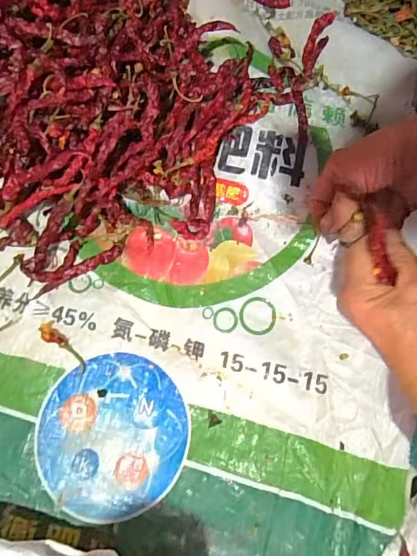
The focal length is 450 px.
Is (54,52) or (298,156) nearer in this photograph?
(54,52)

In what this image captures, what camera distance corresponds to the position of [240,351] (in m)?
0.47

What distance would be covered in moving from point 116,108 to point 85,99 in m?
0.03

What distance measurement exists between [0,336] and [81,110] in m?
0.24

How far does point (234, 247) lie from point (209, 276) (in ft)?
0.13

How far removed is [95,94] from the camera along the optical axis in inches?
16.47

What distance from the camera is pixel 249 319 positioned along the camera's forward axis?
475 mm

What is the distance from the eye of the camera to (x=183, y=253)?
0.49m

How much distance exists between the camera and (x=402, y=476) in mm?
435

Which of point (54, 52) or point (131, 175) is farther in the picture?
point (131, 175)

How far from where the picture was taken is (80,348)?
0.49 m

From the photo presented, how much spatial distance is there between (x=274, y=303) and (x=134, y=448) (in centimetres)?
19.4

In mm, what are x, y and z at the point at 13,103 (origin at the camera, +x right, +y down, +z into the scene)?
(-195, -177, 438)

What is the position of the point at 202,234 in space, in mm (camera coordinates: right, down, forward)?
(-6, -50, 491)

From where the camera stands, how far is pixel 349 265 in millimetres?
351

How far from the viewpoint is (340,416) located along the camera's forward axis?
450 millimetres

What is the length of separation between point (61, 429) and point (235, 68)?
0.41 meters

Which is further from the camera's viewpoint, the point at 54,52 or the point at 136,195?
the point at 136,195

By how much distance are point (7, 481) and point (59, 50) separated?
1.365 feet

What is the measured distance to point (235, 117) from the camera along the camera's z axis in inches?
18.25

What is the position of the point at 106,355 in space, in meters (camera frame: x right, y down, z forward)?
(-0.102, 0.073, 0.496)
